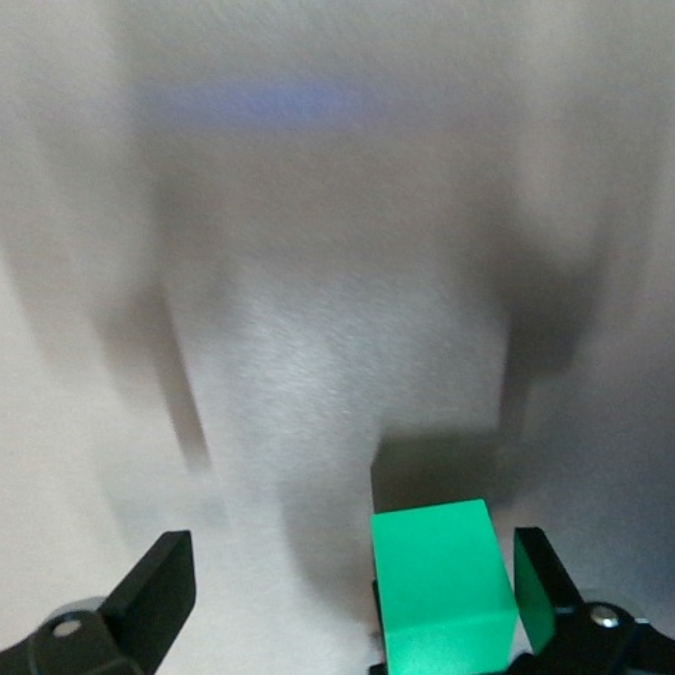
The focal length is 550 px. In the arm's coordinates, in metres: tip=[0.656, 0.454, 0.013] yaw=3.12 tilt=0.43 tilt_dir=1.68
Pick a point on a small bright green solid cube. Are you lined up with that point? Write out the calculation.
Small bright green solid cube: pixel (445, 589)
Spot straight below the gripper: (353, 494)
Error right in the image: about 0.023 m
Error up in the image: about 0.008 m (measured parallel to the ground, though from here the point appears below the landing spot)
Image right, in the arm's axes = (cos(yaw), sin(yaw)) = (cos(3.12), sin(3.12)) = (-1.000, 0.022)
Image up, in the arm's axes = (-sin(yaw), cos(yaw)) = (-0.022, -1.000)
Move = error right * image right + error up * image up = 0.023 * (-1.000, 0.022) + 0.008 * (-0.022, -1.000) = (-0.023, -0.007) m
New position = tip + move = (0.656, 0.454) + (-0.023, -0.007) = (0.633, 0.447) m
Distance to move = sqrt((-0.023)^2 + (-0.007)^2) = 0.024 m
Lined up (within 0.02 m)? 0.024 >= 0.02, so no
